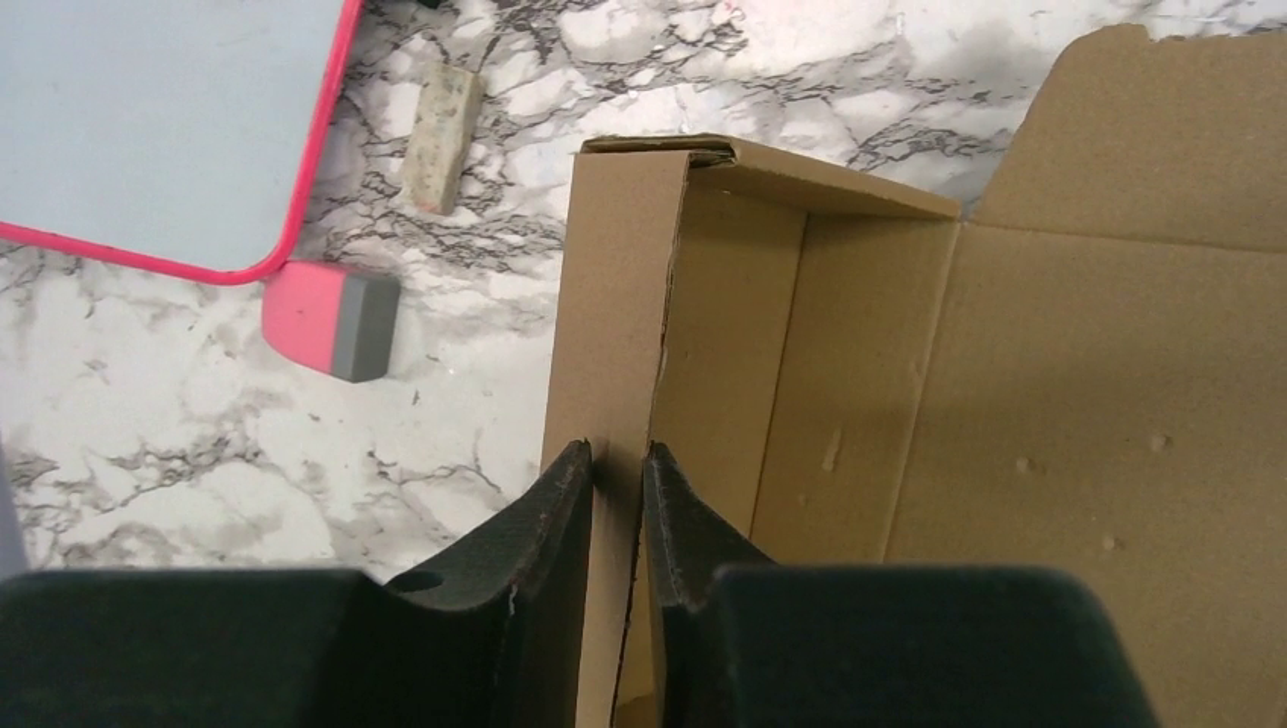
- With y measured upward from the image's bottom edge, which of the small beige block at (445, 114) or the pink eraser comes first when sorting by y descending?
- the small beige block
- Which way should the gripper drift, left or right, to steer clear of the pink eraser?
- right
